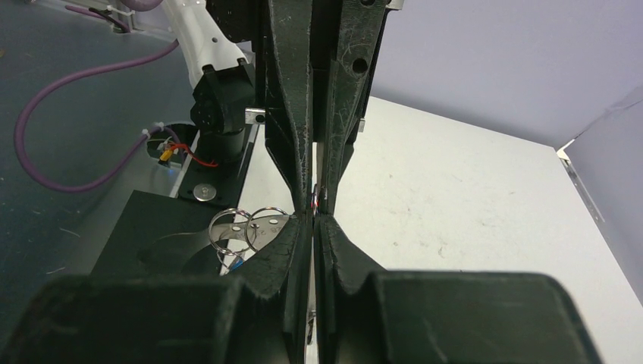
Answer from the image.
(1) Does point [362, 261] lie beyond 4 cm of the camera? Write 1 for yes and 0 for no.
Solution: 1
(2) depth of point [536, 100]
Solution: Maybe 72.9 cm.
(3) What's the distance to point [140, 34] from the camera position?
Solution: It's about 63.5 cm away.
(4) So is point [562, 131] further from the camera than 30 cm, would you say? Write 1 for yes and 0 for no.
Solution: 1
